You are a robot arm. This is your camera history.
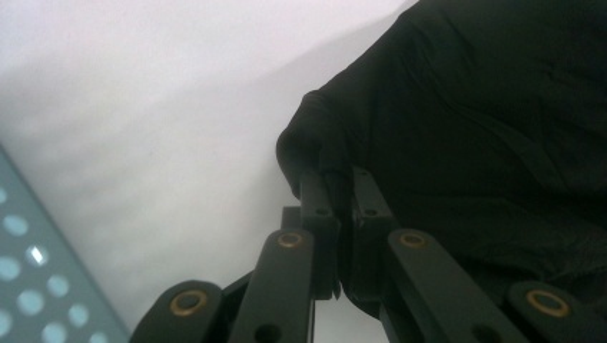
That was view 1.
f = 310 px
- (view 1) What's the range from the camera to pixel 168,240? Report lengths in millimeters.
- The camera is 156 mm from pixel 168,240.
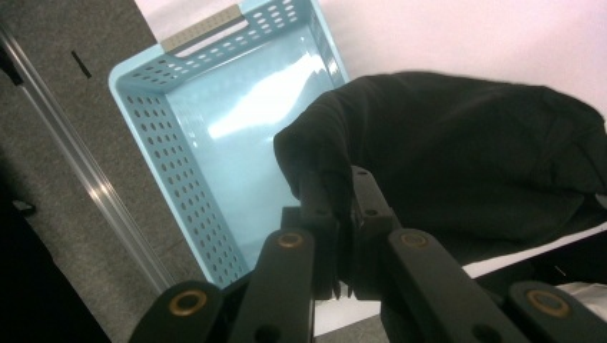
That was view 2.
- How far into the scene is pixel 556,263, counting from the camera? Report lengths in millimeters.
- Its depth is about 547 mm.
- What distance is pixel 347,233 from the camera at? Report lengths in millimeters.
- Roughly 89 mm from the viewpoint.
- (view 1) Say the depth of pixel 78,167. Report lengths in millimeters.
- Roughly 149 mm.
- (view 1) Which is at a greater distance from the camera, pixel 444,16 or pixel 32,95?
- The more distant is pixel 444,16.
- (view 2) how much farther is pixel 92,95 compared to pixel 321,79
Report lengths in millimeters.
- Pixel 92,95 is farther by 683 mm.
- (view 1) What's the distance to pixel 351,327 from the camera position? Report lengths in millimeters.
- Close to 173 mm.
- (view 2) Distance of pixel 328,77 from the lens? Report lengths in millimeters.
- Estimated at 358 mm.
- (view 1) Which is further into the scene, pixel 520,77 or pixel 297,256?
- Pixel 520,77 lies farther out.
